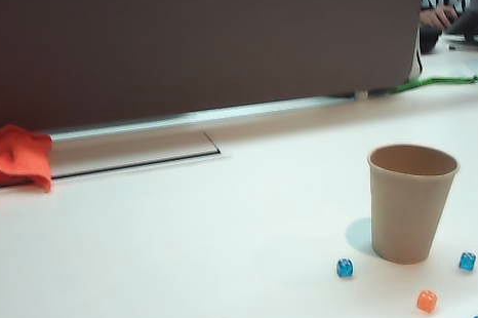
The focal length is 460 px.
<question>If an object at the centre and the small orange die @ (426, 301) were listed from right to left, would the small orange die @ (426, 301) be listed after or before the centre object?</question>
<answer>Before.</answer>
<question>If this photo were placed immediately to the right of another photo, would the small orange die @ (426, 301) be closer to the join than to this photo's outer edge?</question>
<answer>No.</answer>
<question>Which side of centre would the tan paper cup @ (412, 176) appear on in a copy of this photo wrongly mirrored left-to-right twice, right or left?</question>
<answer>Right.</answer>
